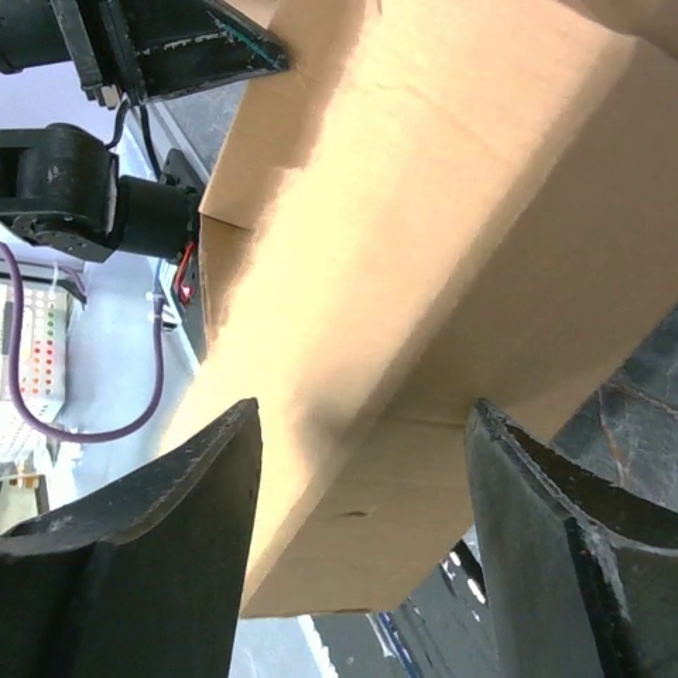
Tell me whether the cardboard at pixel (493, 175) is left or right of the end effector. right
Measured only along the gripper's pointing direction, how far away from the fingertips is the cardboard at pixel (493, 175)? 1.9 centimeters
